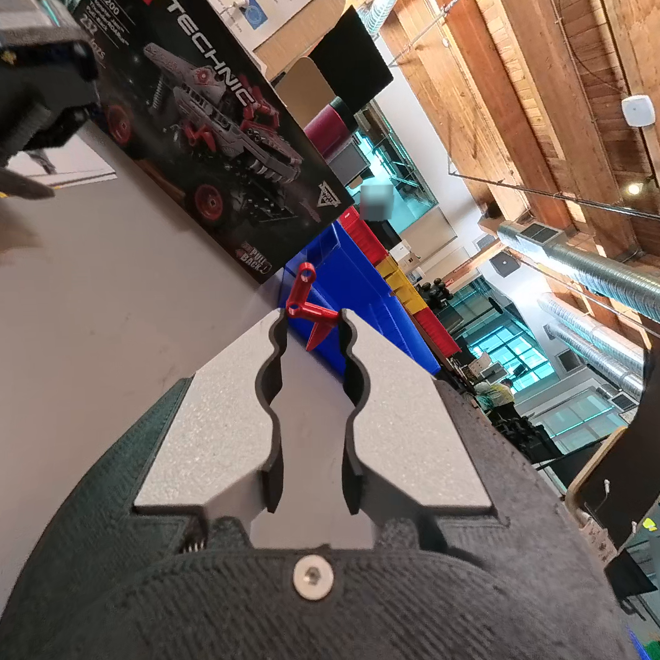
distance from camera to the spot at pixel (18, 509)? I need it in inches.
About 3.9 inches

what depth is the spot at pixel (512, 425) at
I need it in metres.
About 2.993 metres

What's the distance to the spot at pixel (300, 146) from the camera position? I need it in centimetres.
About 33.3 centimetres

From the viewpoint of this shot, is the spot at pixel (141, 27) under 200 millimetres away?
No

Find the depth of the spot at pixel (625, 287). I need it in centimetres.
About 386.5 centimetres

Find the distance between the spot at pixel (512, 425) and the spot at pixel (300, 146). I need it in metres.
About 3.267 metres

